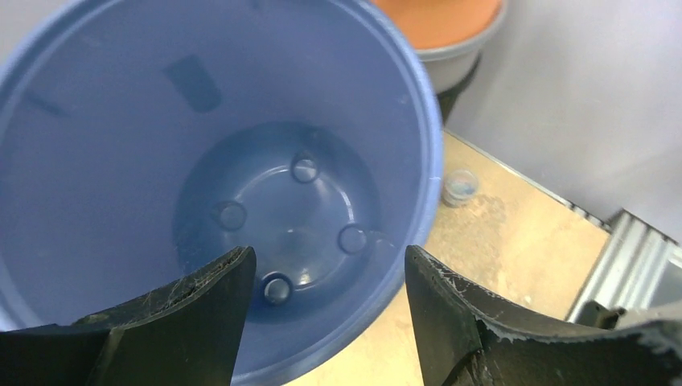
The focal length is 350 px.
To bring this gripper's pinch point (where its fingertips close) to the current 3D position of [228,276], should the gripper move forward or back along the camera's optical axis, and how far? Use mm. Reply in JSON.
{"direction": "back", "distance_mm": 35}

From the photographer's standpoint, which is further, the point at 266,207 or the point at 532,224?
the point at 532,224

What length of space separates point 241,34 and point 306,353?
221 mm

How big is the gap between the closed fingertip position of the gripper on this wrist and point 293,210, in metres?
0.283

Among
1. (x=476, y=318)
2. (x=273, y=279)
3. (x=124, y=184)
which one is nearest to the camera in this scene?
(x=476, y=318)

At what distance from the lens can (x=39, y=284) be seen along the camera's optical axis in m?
0.189

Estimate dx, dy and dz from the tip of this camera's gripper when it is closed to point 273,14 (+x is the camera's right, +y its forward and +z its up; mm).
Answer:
(-42, 84, 147)

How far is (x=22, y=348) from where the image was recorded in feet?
0.141

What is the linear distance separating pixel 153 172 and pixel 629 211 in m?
0.778

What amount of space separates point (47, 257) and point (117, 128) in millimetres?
101

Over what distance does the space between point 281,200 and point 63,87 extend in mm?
246

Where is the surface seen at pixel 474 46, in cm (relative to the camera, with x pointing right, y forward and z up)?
(13.8, 37.1, 16.2)

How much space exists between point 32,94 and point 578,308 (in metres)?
0.719

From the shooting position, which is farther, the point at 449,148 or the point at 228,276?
the point at 449,148

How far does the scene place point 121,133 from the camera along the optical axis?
10.21 inches

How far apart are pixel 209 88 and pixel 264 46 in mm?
66

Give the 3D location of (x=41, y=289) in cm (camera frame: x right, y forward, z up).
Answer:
(-16.7, 18.8, -5.1)

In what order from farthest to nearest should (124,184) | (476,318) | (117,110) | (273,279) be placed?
1. (273,279)
2. (124,184)
3. (117,110)
4. (476,318)

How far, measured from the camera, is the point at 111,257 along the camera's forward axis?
0.815ft

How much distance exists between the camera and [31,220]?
201mm

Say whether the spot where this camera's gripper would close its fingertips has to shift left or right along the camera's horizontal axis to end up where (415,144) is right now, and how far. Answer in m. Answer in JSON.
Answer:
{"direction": "right", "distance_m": 0.046}

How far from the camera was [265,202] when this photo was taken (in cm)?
42.5

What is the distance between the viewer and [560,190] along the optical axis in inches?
28.04

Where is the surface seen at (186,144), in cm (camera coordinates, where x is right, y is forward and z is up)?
(-15.0, 32.3, 4.9)

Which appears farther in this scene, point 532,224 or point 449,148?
point 449,148

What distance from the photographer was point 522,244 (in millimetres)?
624

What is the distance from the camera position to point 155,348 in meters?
0.071
